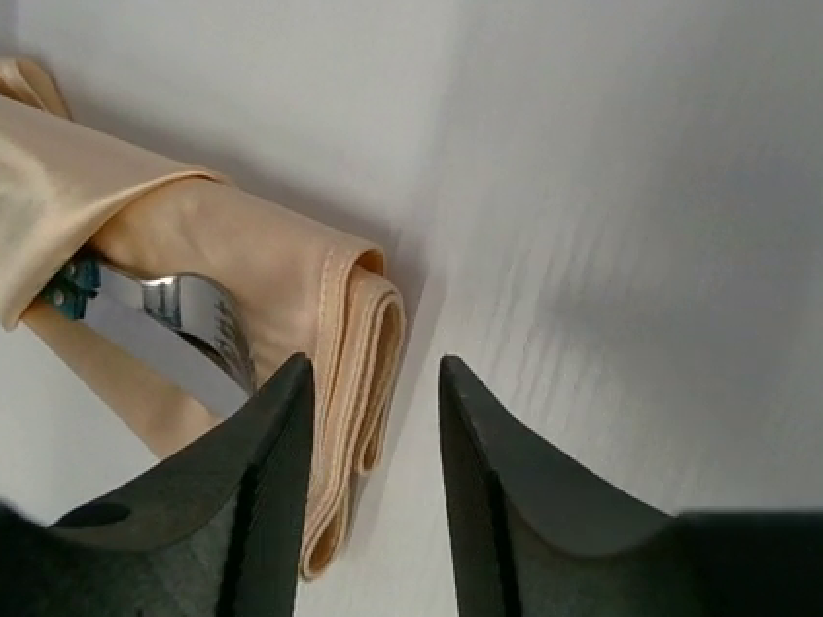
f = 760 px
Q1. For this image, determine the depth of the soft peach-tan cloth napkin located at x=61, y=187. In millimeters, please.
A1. It's about 244 millimetres away.

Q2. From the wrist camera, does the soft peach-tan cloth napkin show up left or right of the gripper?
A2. Left, as far as I can tell.

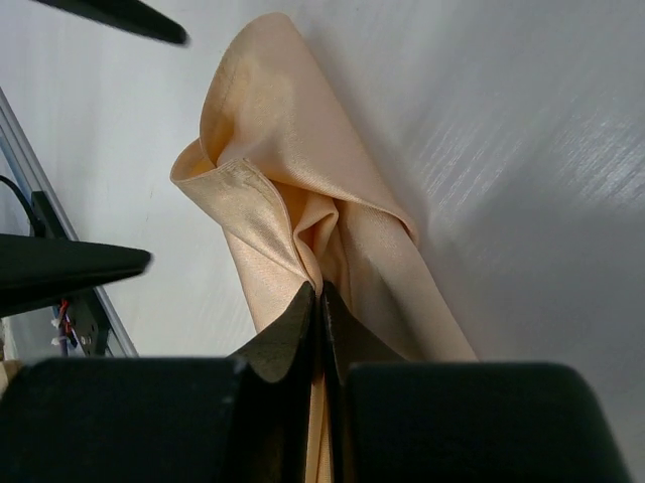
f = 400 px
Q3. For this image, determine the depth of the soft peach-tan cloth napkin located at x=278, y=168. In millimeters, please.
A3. It's about 126 millimetres away.

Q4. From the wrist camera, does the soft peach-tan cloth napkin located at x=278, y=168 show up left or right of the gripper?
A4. Left, as far as I can tell.

